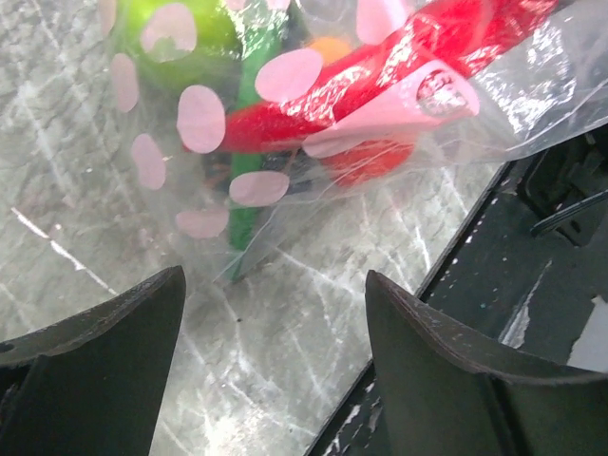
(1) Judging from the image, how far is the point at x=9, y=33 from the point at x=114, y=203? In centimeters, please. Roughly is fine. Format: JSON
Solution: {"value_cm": 12}
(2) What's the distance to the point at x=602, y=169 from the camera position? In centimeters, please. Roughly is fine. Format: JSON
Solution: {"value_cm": 33}
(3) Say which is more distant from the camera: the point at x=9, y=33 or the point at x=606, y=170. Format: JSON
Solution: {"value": "point at x=606, y=170"}
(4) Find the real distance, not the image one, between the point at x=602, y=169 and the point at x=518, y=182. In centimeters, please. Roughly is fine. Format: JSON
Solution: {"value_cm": 8}
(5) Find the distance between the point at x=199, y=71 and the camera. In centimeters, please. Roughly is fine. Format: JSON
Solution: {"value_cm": 16}
